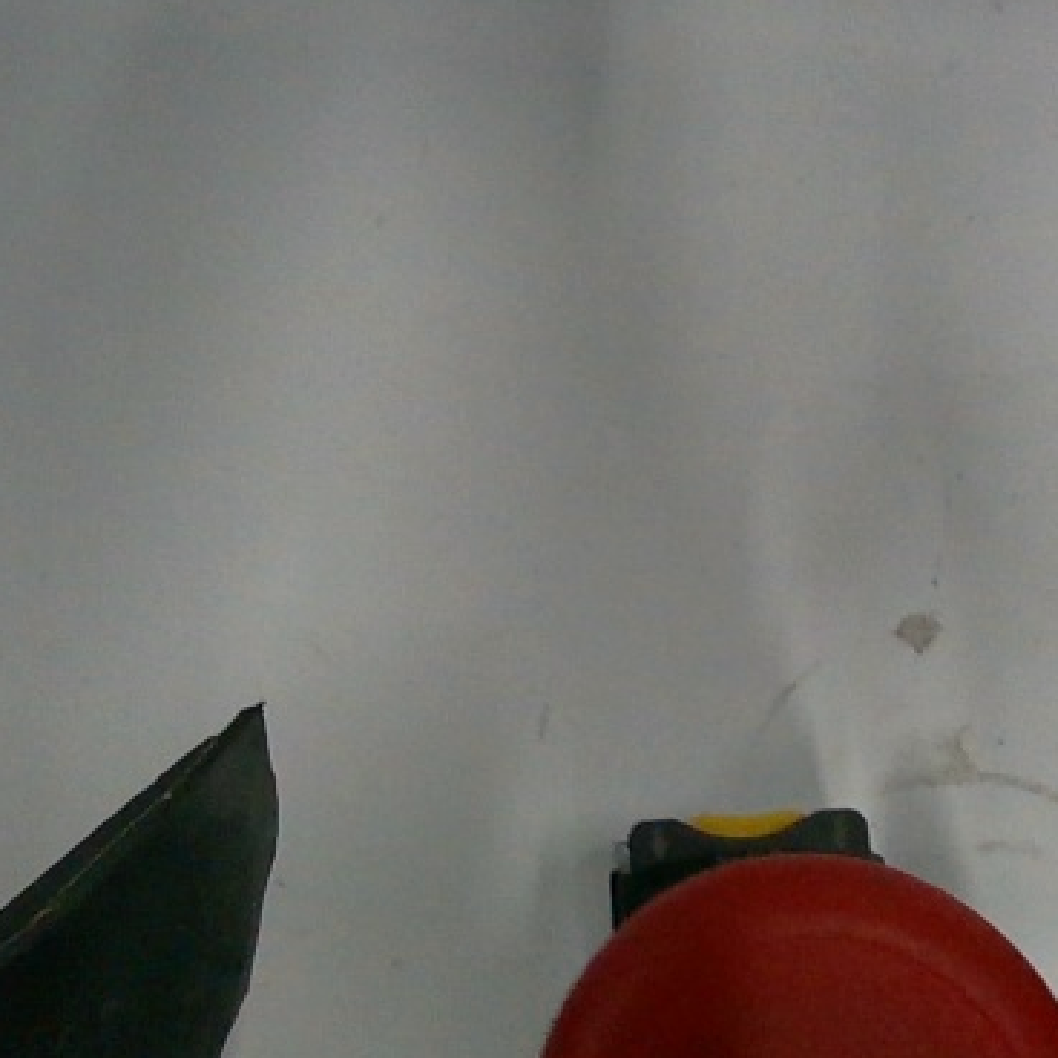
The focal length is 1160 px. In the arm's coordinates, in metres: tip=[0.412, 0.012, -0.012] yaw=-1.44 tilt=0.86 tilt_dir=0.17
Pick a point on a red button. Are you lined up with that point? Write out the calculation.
Red button: pixel (820, 1027)
Going straight down, the gripper lands at: (736, 811)
Offset right in the picture ~ 0.004 m
Offset up in the picture ~ -0.019 m
Picture right, in the arm's axes = (cos(yaw), sin(yaw)) = (cos(-1.44), sin(-1.44)) = (0.130, -0.991)
Picture up, in the arm's axes = (-sin(yaw), cos(yaw)) = (0.991, 0.130)
Move = offset right * picture right + offset up * picture up = 0.004 * (0.130, -0.991) + (-0.019) * (0.991, 0.130) = (-0.018, -0.006) m
Goal = tip + move = (0.412, 0.012) + (-0.018, -0.006) = (0.394, 0.006) m
Distance to move = sqrt((-0.018)**2 + (-0.006)**2) = 0.019 m
Lined up (within 0.02 m)? 0.019 < 0.02, so yes
